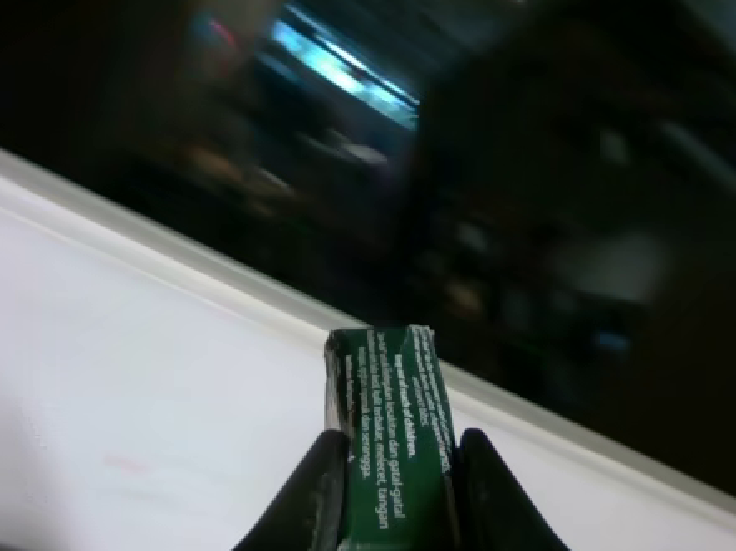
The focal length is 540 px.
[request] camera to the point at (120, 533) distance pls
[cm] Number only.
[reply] 31.1
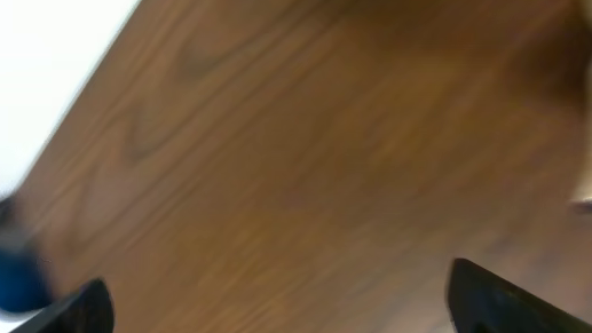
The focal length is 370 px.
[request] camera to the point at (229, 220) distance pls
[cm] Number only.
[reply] 27.8
